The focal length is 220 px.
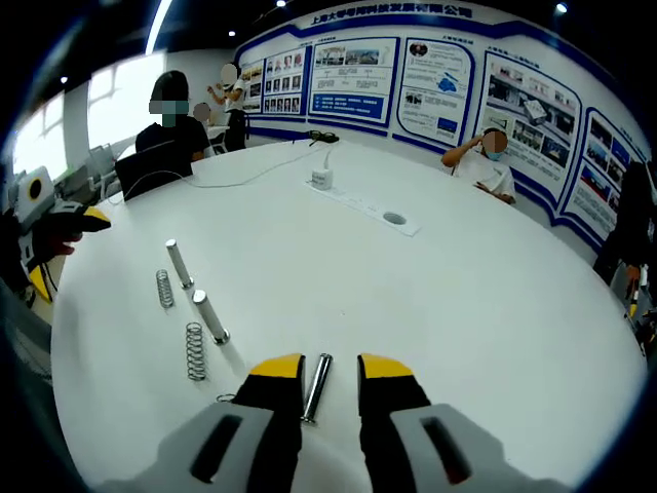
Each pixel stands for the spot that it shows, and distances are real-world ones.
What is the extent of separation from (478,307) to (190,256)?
0.372 m

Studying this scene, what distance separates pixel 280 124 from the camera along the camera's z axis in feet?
9.537

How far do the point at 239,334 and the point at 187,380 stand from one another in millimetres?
66

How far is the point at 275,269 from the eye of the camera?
0.784ft

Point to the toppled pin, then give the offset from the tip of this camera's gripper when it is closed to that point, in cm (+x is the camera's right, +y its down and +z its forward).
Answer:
(316, 385), offset (-1.5, 3.6, 1.3)

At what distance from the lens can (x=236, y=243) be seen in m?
0.269

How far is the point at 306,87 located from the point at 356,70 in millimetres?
834

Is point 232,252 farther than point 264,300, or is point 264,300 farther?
point 232,252

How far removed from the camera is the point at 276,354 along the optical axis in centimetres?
16.0

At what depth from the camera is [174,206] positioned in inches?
13.52

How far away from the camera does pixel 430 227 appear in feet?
1.169

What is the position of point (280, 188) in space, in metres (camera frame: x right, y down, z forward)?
(-0.106, -0.135, 0.423)

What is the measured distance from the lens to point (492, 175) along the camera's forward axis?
113.8 cm

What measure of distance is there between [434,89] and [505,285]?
6.555 feet

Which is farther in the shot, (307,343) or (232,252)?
(232,252)

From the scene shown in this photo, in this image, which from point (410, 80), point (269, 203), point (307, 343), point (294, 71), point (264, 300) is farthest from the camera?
point (294, 71)

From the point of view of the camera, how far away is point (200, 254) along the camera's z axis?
0.245m

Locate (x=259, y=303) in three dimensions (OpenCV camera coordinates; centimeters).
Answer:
(-7.1, 4.8, 19.9)
